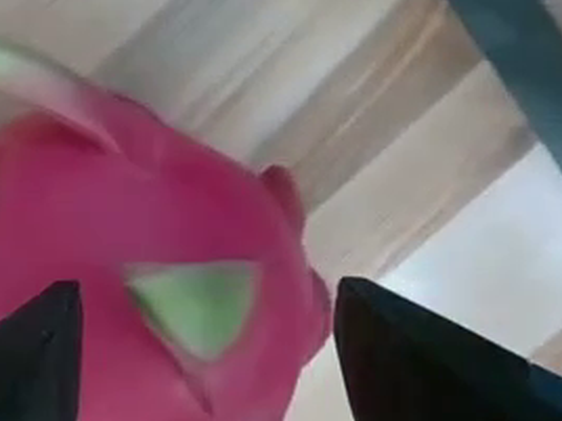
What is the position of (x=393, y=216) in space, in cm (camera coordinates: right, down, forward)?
(3.8, 0.2, 25.3)

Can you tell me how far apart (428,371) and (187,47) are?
13.9 centimetres

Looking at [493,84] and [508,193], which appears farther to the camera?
[508,193]

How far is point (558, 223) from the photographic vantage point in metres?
0.29

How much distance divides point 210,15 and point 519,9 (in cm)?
10.5

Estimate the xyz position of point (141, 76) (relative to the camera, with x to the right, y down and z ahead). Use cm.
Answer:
(-4.1, -3.9, 19.4)

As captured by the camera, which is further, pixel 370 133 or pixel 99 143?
pixel 370 133

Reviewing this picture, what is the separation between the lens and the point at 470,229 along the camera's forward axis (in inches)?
10.65

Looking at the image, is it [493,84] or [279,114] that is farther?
[493,84]

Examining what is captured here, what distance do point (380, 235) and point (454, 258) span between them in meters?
0.04

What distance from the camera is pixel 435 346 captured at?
85 millimetres

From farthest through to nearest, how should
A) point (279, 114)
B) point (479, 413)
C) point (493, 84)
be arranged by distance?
1. point (493, 84)
2. point (279, 114)
3. point (479, 413)

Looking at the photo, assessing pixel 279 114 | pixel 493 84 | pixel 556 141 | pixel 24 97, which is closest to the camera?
pixel 24 97

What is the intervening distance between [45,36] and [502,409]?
153 mm

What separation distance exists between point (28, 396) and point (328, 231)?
180mm

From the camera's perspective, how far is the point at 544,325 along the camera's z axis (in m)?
0.31

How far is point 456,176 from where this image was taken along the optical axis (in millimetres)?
257

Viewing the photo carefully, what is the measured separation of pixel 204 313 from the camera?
4.88 inches

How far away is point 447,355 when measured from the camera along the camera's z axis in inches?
3.27

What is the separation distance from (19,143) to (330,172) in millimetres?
123

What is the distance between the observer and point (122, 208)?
133 mm

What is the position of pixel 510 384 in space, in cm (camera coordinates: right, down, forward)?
(2.3, 1.8, 7.7)

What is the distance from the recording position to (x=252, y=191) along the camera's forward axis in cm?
14.7
